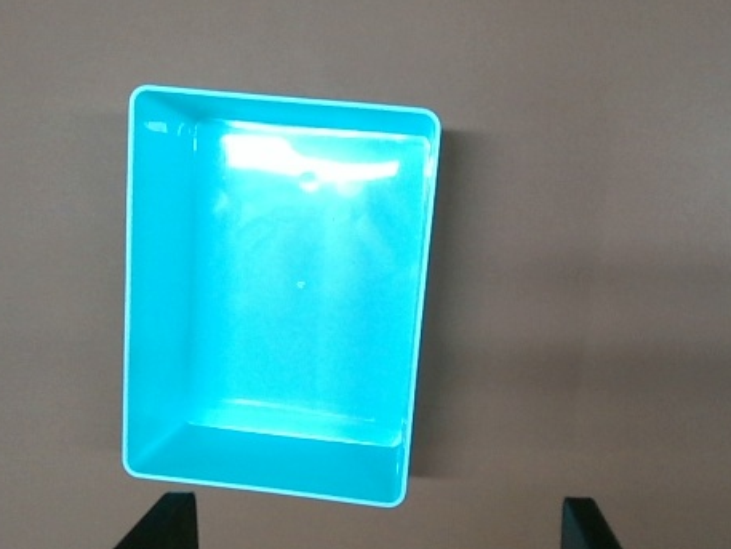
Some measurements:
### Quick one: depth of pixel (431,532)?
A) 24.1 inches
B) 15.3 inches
A)

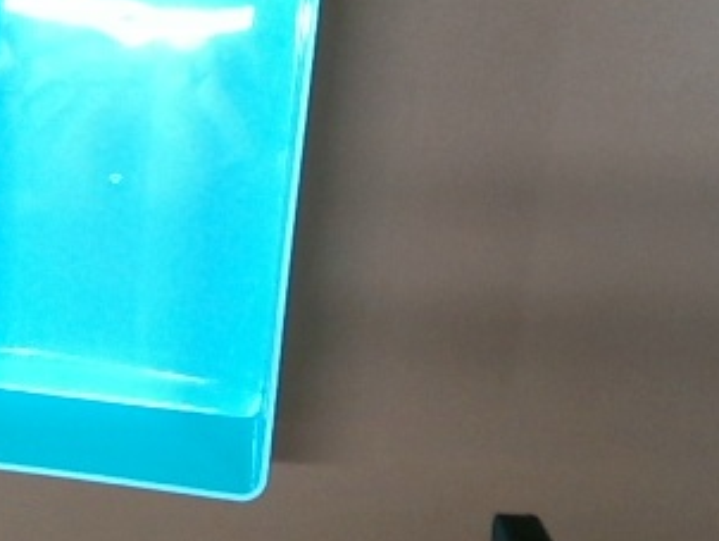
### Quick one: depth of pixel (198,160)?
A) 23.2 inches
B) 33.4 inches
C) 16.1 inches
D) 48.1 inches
A)

